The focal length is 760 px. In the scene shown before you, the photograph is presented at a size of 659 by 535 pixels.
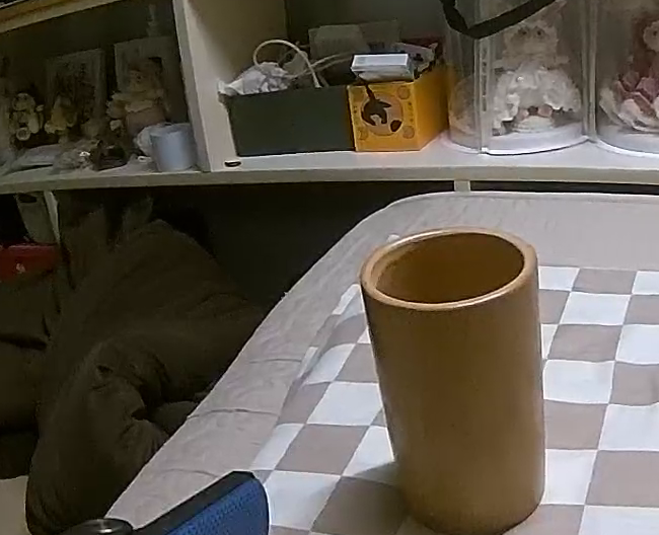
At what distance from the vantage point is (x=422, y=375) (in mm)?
290

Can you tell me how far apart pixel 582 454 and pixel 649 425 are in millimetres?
42

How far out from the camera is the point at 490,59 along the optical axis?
0.87 m

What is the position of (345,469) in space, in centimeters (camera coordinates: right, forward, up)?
(0.6, 37.9, -10.3)

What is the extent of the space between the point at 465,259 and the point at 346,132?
68.3cm

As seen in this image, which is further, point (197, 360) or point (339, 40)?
point (339, 40)

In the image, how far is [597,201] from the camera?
75.0cm

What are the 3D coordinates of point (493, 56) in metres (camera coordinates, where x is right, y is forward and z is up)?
(0.189, 0.872, 0.256)

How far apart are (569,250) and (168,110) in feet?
2.44

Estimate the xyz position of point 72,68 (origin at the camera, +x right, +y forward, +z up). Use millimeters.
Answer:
(-510, 1374, 377)

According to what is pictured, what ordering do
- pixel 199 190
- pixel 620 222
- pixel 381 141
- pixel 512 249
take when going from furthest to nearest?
pixel 199 190 → pixel 381 141 → pixel 620 222 → pixel 512 249

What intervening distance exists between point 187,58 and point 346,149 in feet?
0.82

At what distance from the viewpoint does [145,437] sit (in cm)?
61.2

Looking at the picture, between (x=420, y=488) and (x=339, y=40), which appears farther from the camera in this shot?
(x=339, y=40)

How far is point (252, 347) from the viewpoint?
0.65 meters

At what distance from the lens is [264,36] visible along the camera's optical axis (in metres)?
1.11

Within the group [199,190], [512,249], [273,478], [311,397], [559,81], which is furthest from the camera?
[199,190]

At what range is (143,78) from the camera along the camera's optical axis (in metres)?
1.17

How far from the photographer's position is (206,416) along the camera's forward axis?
22.21 inches

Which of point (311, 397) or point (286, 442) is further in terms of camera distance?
point (311, 397)

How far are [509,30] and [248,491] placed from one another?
2.699 ft

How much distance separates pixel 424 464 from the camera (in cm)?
31.3

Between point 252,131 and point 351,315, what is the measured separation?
0.57m
